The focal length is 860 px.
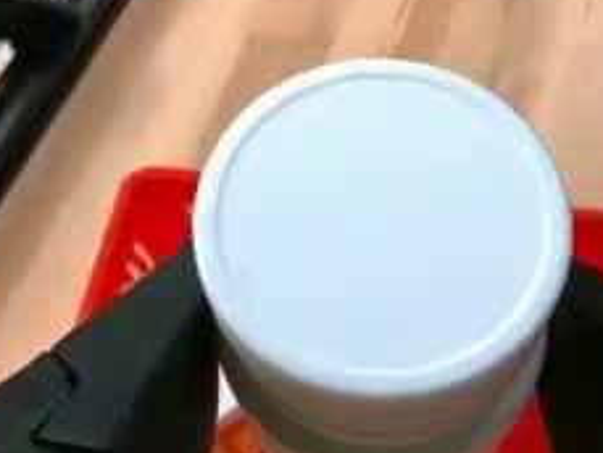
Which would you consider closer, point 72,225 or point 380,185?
point 380,185

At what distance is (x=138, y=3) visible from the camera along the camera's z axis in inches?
14.83

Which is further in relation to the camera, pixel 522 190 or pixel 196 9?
pixel 196 9

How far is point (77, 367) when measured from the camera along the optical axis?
73 millimetres

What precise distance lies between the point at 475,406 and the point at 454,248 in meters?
0.015

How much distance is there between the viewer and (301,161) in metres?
0.082

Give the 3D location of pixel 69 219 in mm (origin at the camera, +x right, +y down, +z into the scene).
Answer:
(-86, -3, 320)

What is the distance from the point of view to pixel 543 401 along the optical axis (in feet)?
0.327

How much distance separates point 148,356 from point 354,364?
0.059 feet

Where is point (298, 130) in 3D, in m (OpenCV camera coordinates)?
(0.000, -0.010, 0.083)

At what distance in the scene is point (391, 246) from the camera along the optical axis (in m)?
0.077

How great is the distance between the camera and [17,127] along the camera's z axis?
12.86 inches

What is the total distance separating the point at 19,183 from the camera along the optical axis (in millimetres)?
331

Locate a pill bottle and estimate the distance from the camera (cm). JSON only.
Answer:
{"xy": [380, 259], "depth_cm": 7.7}

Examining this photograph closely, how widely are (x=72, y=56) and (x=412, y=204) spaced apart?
29.4 cm

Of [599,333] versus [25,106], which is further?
[25,106]

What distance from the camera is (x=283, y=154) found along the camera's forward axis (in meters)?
0.082

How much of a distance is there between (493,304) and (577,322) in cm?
1.9
